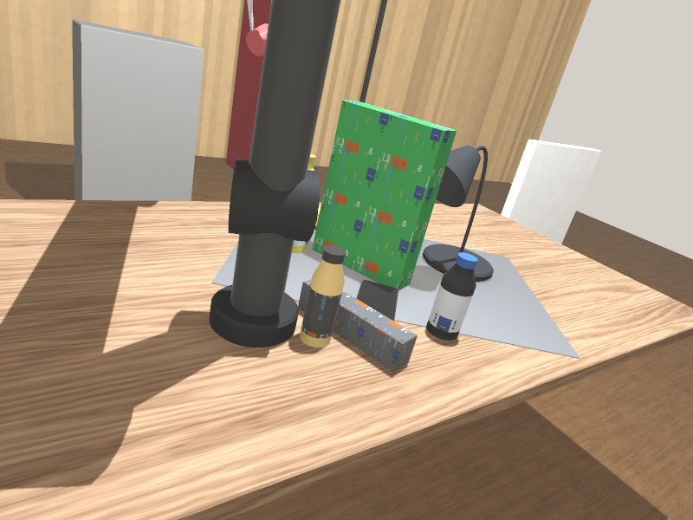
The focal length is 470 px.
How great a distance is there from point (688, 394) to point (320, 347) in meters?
2.118

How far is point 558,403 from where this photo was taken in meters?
1.788

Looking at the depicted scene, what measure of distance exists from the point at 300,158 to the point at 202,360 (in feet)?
0.889

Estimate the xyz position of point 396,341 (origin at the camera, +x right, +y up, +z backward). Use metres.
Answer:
(0.066, -0.107, -0.625)

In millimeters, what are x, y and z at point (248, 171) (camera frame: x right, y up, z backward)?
(-115, 104, -556)

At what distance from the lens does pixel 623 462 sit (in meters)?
1.564

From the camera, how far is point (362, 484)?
1.259 meters

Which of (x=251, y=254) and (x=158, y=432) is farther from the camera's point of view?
(x=251, y=254)

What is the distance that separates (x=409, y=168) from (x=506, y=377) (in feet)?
1.191

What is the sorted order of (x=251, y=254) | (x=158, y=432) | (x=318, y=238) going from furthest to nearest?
(x=318, y=238) → (x=251, y=254) → (x=158, y=432)

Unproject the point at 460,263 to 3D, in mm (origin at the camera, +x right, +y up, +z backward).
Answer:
(170, -5, -708)

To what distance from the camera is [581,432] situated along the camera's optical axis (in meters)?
1.662

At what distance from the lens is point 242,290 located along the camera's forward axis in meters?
0.618

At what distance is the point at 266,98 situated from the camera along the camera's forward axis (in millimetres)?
519

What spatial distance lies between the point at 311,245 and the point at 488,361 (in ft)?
1.395

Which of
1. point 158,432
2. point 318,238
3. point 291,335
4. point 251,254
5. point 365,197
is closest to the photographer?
point 158,432

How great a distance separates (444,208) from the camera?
1476 millimetres

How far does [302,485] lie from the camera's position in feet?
1.548

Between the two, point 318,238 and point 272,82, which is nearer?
point 272,82

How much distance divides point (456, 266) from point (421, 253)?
0.352 metres

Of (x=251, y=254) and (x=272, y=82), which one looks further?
(x=251, y=254)

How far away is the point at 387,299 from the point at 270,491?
0.417 meters

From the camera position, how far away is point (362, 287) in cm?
83.1
